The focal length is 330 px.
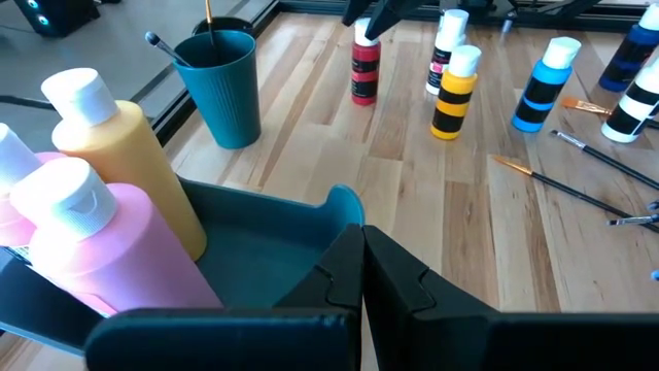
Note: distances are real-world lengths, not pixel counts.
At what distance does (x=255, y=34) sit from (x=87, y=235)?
525 mm

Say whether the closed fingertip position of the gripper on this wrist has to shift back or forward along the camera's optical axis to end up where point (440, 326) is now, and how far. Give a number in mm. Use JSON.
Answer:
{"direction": "back", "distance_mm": 62}

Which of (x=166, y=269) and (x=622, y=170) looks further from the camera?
(x=622, y=170)

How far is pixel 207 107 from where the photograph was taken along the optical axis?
33.6 centimetres

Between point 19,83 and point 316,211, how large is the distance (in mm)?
2970

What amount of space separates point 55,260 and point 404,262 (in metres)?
0.139

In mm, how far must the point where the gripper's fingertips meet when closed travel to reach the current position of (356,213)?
111

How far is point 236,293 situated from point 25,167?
0.159 m

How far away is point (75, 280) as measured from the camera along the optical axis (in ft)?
0.437

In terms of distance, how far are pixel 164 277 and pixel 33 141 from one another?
7.426 feet

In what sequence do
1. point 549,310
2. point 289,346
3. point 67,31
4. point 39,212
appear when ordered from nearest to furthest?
point 289,346
point 39,212
point 549,310
point 67,31

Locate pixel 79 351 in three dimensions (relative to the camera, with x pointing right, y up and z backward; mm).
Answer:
(-139, -90, -182)

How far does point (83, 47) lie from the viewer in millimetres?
2595

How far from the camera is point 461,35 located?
38.5 cm

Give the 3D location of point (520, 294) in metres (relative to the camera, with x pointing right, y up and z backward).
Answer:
(0.147, -0.082, -0.257)

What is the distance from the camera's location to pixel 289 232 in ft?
0.920

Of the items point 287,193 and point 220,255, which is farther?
point 287,193

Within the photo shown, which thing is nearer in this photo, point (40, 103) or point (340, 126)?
point (340, 126)

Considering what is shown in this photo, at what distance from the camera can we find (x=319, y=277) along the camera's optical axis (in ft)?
0.229

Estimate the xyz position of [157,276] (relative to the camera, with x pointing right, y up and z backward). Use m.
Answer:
(-0.083, -0.042, -0.158)

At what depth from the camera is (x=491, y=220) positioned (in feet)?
1.000

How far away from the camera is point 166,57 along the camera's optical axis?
8.013 ft

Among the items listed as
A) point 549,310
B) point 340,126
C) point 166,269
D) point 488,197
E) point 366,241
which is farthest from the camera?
point 340,126

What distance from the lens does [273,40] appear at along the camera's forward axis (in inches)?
22.32

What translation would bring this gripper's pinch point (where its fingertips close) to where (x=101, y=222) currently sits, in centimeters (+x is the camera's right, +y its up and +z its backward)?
(-10.4, 0.5, -2.5)

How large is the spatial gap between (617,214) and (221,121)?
392 millimetres

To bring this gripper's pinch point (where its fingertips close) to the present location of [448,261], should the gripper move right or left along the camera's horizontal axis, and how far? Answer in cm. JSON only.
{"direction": "right", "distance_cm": 8.7}
